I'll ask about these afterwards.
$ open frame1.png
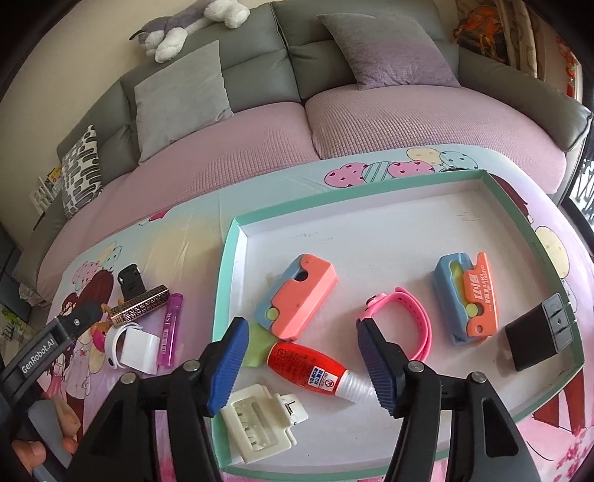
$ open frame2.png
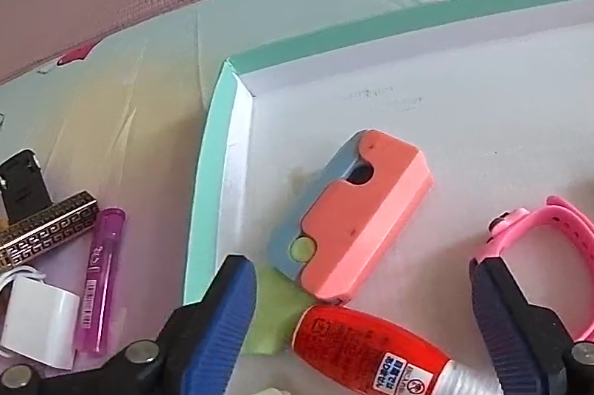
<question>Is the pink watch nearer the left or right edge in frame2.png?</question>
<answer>right</answer>
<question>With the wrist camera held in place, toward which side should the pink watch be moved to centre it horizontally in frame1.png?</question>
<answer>left</answer>
